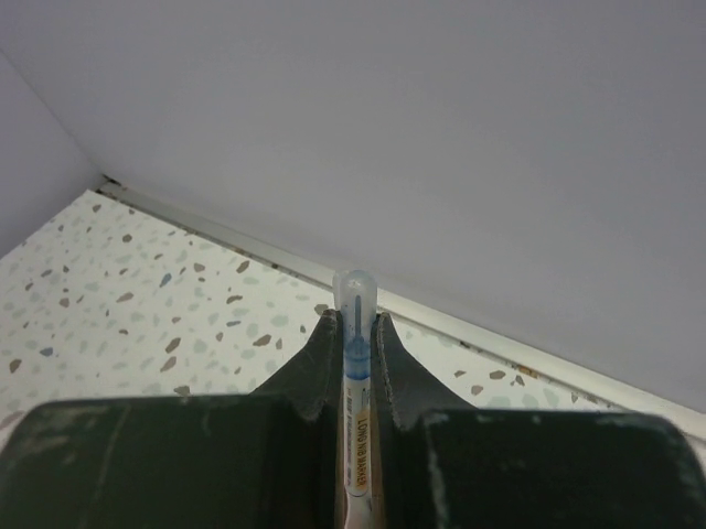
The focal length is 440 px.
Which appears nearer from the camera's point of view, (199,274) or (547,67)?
(547,67)

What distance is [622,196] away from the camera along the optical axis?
25.6 cm

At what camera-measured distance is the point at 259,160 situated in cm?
44.5

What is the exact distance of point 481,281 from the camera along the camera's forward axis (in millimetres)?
393

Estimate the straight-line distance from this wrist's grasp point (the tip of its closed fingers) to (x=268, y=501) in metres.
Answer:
0.116

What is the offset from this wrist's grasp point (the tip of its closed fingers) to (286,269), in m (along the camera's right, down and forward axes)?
(-0.088, -0.020, 0.368)

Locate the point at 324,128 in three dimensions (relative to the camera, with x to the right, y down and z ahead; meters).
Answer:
(-0.030, -0.117, 0.354)

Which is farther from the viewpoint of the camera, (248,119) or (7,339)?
(7,339)

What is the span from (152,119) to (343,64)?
31.4 cm

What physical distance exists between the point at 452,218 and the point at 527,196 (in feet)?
0.229

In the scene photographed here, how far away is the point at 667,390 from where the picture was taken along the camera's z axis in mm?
349

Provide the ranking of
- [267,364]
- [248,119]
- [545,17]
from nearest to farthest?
[545,17] < [248,119] < [267,364]

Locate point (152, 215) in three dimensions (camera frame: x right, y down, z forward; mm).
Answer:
(-309, -82, 637)

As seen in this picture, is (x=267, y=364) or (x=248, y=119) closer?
(x=248, y=119)

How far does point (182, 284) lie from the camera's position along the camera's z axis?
528 millimetres

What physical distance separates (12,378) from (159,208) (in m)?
0.282

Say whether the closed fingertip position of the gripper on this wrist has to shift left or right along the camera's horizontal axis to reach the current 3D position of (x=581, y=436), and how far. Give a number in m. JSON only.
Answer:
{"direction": "right", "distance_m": 0.018}

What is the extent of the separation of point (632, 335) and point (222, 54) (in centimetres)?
40.0

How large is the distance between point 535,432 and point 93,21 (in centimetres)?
54.3

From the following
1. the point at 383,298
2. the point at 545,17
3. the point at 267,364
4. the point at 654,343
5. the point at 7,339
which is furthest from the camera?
the point at 7,339

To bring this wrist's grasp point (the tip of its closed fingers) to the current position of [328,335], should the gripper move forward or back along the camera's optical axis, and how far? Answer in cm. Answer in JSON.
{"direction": "back", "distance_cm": 3.1}

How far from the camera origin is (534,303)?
37.4cm

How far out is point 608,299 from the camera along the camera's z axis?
32.3 centimetres

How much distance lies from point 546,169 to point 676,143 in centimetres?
6.9

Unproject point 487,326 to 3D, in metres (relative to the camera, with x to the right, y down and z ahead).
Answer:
(0.124, 0.055, 0.431)

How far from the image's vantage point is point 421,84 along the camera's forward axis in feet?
0.897

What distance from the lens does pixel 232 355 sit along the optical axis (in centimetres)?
45.0
